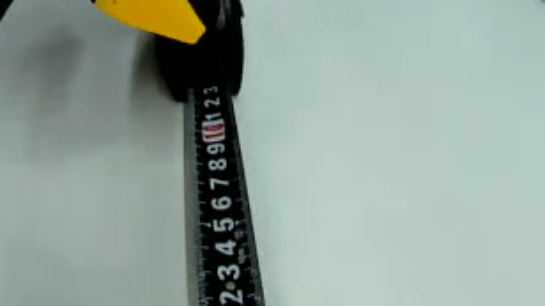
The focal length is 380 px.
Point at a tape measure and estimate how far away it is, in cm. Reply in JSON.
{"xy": [227, 275], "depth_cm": 12.5}
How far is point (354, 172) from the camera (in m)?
0.18
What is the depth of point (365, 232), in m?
0.16
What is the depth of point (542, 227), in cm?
14.6
